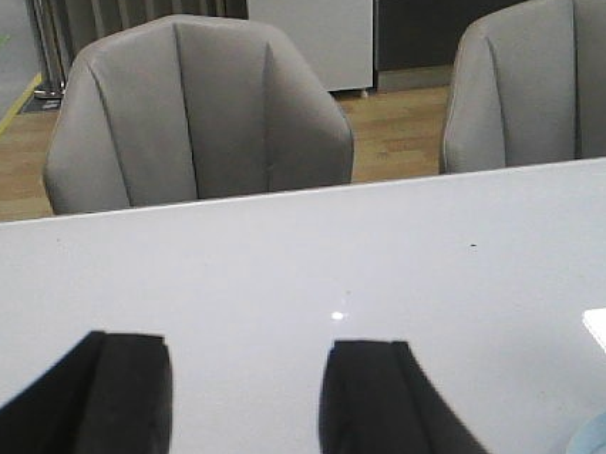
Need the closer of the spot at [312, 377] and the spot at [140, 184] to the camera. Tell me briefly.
The spot at [312, 377].
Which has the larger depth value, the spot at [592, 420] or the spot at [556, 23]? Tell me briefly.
The spot at [556, 23] is deeper.
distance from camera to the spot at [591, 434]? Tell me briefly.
534 millimetres or so.
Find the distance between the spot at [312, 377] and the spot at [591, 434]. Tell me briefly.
It's about 219 millimetres.
